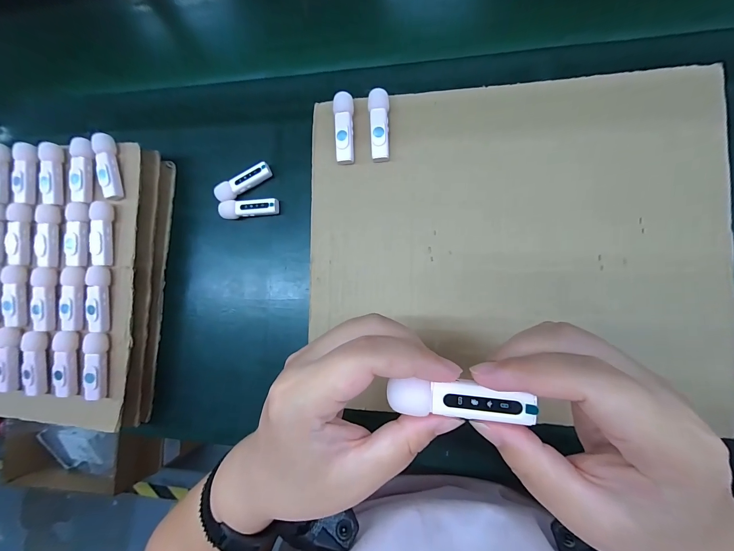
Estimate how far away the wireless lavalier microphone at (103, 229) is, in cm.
31.1
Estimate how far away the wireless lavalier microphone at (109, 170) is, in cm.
31.4
